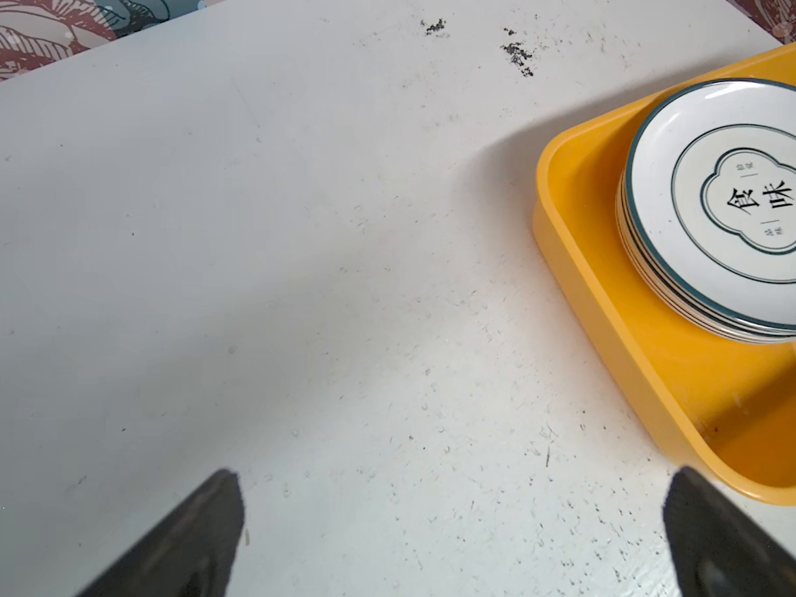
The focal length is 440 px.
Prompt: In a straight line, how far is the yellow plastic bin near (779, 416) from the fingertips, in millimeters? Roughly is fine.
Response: approximately 321 millimetres

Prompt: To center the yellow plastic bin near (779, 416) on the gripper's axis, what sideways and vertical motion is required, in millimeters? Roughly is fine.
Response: right by 231 millimetres, down by 155 millimetres

